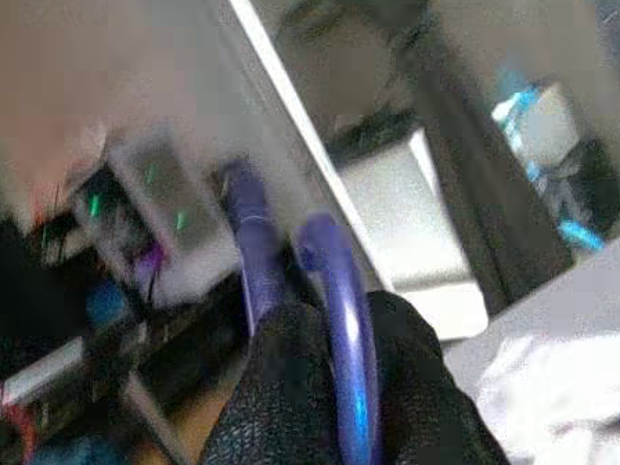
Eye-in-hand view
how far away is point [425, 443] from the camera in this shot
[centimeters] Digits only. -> 5.9
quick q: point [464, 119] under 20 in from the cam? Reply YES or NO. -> NO.
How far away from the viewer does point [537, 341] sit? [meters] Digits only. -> 0.485
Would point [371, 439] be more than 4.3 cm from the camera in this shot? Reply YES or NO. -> YES.
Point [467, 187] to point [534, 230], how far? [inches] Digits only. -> 7.4
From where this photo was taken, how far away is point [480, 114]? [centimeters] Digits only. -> 132.6
